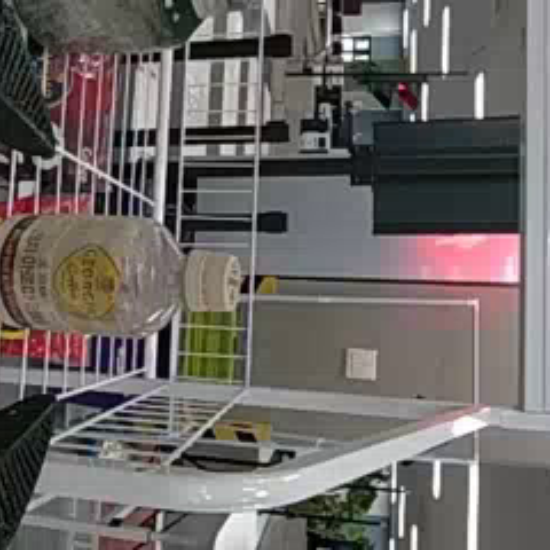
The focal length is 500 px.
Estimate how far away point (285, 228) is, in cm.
167.1
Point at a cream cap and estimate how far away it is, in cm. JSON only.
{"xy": [214, 280], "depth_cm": 24.0}
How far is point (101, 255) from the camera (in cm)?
23.3
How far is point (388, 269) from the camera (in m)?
2.075
